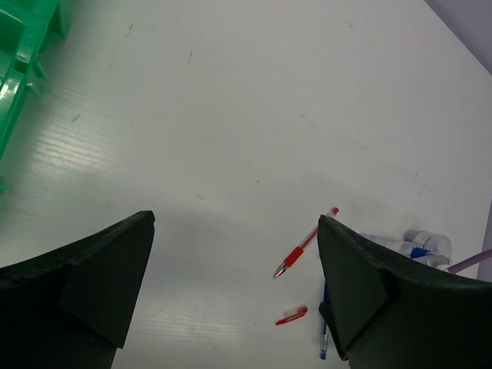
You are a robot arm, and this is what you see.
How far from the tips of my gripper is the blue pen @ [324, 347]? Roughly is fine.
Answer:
0.38 meters.
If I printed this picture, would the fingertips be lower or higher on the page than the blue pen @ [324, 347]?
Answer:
Higher.
